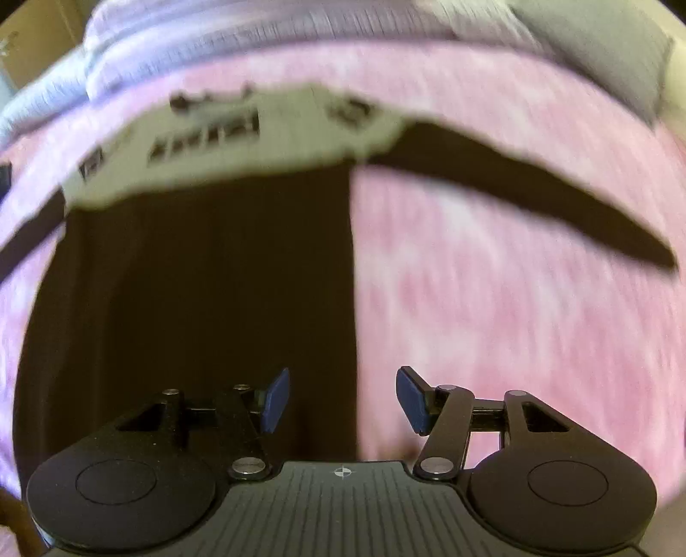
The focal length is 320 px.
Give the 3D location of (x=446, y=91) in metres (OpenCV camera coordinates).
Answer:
(0.153, -0.316, 0.395)

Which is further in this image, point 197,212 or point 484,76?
point 484,76

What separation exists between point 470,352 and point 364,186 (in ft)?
0.613

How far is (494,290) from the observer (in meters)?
0.247

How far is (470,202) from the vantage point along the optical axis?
29.3 centimetres

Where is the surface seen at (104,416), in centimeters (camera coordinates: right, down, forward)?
(-20.4, 9.9, 20.1)

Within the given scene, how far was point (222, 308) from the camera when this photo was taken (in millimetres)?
242

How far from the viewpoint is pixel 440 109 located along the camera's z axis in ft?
1.221

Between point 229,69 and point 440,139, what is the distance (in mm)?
438

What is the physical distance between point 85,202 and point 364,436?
1.518 feet

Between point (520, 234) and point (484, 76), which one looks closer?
point (520, 234)

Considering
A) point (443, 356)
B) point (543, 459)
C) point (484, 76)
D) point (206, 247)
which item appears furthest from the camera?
point (484, 76)

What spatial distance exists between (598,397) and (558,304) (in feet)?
0.301

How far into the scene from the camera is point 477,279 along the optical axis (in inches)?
9.94

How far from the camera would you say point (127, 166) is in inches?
13.73

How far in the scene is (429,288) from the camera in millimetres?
249

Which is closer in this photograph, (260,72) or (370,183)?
(370,183)

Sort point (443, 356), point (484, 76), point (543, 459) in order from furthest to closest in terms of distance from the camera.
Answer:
point (484, 76) > point (443, 356) > point (543, 459)

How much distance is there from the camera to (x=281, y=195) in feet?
0.974

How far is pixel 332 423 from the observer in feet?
0.659

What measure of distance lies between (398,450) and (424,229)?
0.188 m

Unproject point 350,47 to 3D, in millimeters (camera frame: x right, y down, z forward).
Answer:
(9, -485, 475)

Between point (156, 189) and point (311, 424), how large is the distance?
31.9 centimetres
